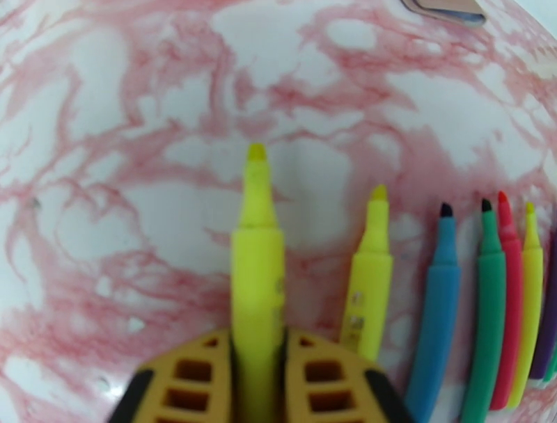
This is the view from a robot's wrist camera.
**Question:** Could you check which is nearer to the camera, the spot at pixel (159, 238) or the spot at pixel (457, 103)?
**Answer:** spot at pixel (159, 238)

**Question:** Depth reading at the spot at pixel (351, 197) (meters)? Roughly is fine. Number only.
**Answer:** 0.11

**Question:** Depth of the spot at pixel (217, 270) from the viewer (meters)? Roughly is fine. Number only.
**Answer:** 0.10

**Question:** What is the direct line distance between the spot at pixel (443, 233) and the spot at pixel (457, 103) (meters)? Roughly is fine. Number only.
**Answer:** 0.08

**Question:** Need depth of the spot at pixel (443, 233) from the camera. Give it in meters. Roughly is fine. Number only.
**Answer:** 0.10

